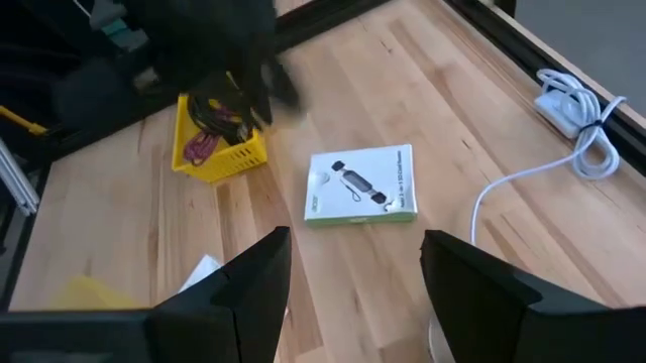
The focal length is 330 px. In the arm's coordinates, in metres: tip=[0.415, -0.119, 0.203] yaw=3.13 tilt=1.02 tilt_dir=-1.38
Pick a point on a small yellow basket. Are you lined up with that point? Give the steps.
Small yellow basket: pixel (236, 157)
Spot straight below the gripper: (422, 347)
Offset right in the picture: about -0.186 m
Offset up in the picture: about 0.214 m
Picture right, in the arm's axes = (cos(yaw), sin(yaw)) = (cos(3.13), sin(3.13)) = (-1.000, 0.012)
Picture up, in the arm's axes = (-sin(yaw), cos(yaw)) = (-0.012, -1.000)
Move = offset right * picture right + offset up * picture up = -0.186 * (-1.000, 0.012) + 0.214 * (-0.012, -1.000) = (0.183, -0.216) m
New position = tip + move = (0.415, -0.119) + (0.183, -0.216) = (0.598, -0.335) m
Length of the move = sqrt(0.183^2 + (-0.216)^2) = 0.283 m
Lined up (within 0.02 m)? 0.283 >= 0.02, so no
